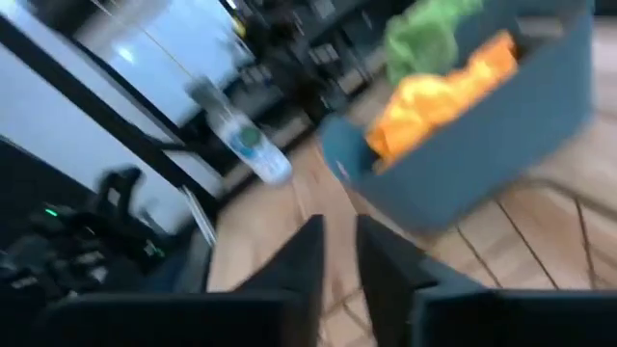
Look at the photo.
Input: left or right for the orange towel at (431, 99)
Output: right
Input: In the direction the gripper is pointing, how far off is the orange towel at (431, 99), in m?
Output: 0.245
